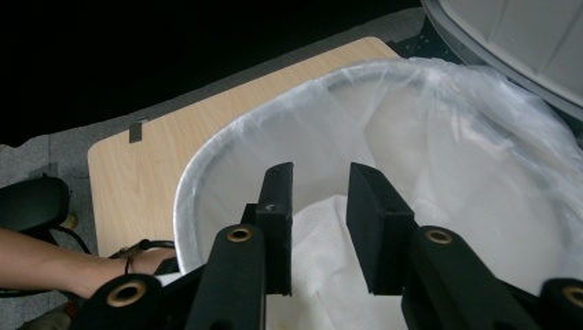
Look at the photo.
Comparing the white crumpled paper at pixel <323, 241> with the point at <348, 19>, the object at greater depth is the point at <348, 19>.
The point at <354, 87> has a depth from the camera of 21.7 cm.
The point at <211, 68> sits 113.5 cm from the camera.
The point at <461, 116> is at a depth of 19.5 cm.
Of the point at <528, 175> and the point at <316, 125>, nearest the camera position is the point at <528, 175>.
The camera is separated from the point at <538, 30> by 14.7 cm.
